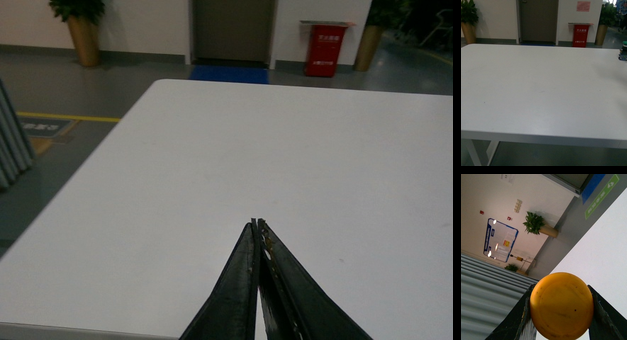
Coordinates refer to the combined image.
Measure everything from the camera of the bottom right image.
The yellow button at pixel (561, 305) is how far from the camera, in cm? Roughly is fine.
Close to 8 centimetres.

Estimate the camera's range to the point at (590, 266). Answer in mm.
Maybe 468 millimetres.

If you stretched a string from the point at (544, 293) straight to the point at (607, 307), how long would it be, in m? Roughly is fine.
It comes to 0.04 metres.

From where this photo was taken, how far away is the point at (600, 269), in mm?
The depth is 412 millimetres.

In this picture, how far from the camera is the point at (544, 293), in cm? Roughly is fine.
The camera is 8 centimetres from the point at (544, 293).

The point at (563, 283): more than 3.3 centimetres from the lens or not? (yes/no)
Yes.

